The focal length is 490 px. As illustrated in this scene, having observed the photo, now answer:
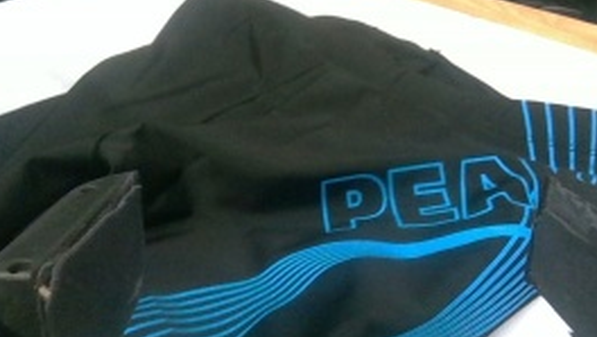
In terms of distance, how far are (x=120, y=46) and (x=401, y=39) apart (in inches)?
9.40

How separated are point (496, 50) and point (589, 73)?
6.6cm

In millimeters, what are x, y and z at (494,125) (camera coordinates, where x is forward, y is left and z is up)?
(304, -120, 26)

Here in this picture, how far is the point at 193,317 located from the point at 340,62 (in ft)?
0.71

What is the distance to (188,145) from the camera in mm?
267

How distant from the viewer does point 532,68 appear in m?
0.36

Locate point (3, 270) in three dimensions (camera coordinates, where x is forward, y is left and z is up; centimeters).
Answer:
(6.2, 3.8, -1.3)

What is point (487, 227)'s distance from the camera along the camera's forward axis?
0.23 meters

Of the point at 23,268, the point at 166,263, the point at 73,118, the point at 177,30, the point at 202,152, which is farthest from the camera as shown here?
the point at 177,30

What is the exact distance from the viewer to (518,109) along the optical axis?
309mm

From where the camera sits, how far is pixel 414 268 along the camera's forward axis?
8.42 inches

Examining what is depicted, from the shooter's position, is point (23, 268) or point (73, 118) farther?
point (73, 118)

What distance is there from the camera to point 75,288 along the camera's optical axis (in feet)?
0.22

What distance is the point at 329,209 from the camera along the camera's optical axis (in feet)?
0.82

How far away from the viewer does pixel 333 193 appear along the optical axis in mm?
254

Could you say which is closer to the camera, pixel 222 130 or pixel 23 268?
pixel 23 268

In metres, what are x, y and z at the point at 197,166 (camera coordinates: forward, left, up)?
(0.265, 0.054, 0.001)

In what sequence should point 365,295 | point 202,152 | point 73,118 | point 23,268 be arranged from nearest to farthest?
point 23,268 < point 365,295 < point 202,152 < point 73,118

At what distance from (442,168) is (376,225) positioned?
4.9 centimetres

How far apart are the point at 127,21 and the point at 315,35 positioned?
200 mm

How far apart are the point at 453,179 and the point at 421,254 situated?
0.174ft

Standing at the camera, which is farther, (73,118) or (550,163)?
(73,118)

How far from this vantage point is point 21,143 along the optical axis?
1.006 ft
